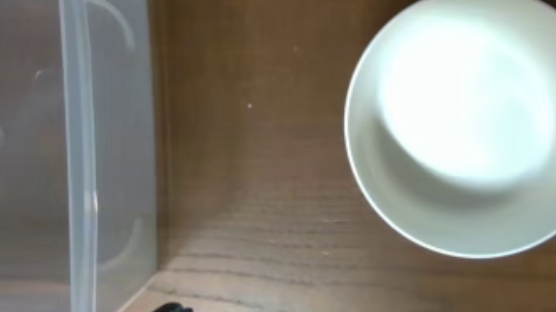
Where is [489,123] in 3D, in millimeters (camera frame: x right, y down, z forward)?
(110, -17, 270)

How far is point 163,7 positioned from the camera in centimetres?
29.9

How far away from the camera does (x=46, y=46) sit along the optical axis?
0.310 m

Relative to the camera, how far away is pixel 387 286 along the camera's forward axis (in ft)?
0.938

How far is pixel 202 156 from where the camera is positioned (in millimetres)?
300

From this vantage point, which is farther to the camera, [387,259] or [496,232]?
[387,259]

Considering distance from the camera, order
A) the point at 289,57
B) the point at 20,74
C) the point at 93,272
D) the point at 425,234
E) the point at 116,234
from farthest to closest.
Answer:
1. the point at 20,74
2. the point at 289,57
3. the point at 116,234
4. the point at 425,234
5. the point at 93,272

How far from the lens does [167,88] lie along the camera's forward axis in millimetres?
301

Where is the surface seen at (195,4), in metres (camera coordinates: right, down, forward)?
(-0.042, -0.080, 0.296)

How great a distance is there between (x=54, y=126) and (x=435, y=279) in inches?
8.59

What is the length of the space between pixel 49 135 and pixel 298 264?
0.488ft

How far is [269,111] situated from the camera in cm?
29.2

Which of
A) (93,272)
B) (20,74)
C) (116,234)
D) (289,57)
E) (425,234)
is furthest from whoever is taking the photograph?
(20,74)

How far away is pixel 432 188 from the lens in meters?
0.277

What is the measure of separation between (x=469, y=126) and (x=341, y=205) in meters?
0.079

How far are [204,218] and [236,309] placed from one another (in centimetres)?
5.2

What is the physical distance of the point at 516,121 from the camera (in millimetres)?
268

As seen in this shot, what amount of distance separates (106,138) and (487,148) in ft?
0.609

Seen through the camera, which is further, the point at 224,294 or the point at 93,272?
the point at 224,294

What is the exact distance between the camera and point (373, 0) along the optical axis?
280 mm

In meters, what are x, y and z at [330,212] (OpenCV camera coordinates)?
(0.028, 0.030, 0.289)

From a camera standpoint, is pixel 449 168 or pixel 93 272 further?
pixel 449 168

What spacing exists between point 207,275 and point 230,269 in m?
0.013
